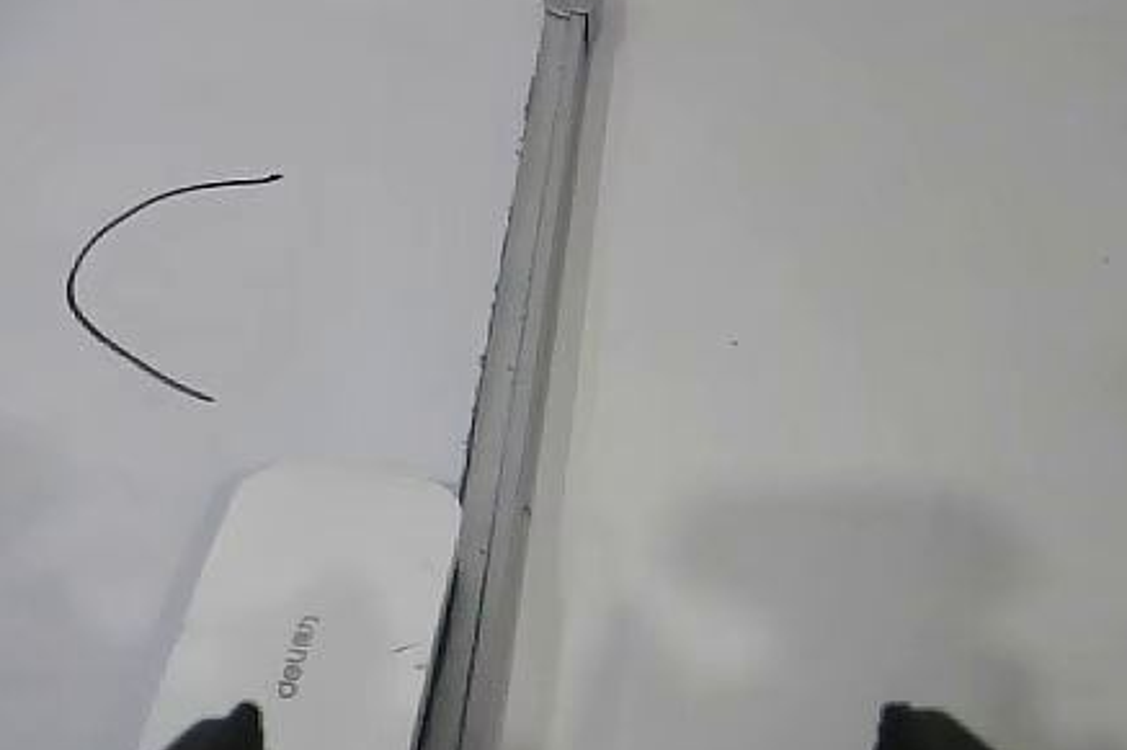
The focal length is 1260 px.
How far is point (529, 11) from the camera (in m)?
0.527
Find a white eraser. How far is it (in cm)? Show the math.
Location: (318, 609)
Edge pixels: (164, 685), (416, 736)
Span in the image = sqrt((416 - 164)^2 + (736 - 685)^2) = 257 px
Real span: about 6.3 cm
Distance from the camera = focal length * real span / span in the image = 1260 * 6.3 / 257 = 30.9 cm
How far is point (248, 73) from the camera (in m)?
0.497
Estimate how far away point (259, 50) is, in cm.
50.5
